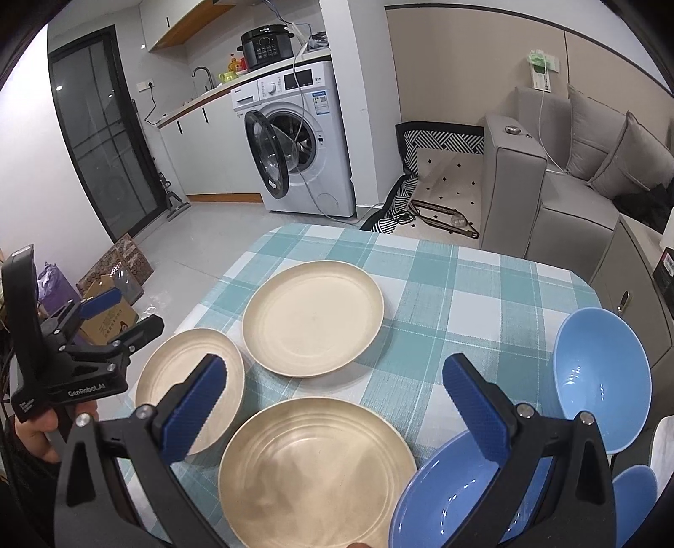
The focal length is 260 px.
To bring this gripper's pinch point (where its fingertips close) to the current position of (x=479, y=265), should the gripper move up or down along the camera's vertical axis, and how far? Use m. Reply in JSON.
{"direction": "up", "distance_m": 0.061}

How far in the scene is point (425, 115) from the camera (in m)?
1.256

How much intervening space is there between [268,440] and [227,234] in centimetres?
152.8

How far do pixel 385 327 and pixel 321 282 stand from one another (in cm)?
12.6

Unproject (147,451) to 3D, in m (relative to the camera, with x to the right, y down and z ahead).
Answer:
(-0.051, 0.047, 0.044)

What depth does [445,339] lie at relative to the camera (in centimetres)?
30.2

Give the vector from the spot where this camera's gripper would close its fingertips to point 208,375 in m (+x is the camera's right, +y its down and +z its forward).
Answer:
(-0.052, 0.002, -0.038)

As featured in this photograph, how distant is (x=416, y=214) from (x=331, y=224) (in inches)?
18.26

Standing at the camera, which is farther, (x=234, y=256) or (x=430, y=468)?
(x=234, y=256)

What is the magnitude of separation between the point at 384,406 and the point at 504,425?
220mm

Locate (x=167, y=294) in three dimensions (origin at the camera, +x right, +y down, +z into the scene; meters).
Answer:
(-0.941, 0.081, 1.231)

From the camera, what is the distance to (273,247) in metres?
0.515

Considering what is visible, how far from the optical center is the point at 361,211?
1342 mm

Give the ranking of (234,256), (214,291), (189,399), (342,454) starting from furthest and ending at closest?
(234,256) > (214,291) > (342,454) > (189,399)

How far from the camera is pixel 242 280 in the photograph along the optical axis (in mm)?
456

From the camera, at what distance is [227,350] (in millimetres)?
330

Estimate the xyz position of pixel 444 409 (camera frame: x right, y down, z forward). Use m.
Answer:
(0.120, 0.142, 0.240)

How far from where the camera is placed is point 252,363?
0.325m

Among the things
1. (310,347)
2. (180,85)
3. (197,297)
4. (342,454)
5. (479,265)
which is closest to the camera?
(342,454)

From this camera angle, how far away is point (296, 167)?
1.259 m

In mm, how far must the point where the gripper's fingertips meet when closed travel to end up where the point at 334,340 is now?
205

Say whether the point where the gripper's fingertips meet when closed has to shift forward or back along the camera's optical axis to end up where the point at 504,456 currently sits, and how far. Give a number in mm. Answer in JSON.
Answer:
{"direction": "back", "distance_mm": 76}

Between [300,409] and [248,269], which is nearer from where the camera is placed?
[300,409]

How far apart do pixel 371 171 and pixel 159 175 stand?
1950 mm

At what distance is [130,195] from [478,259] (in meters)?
2.527

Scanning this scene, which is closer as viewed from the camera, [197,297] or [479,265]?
[479,265]

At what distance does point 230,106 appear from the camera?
123.1 cm
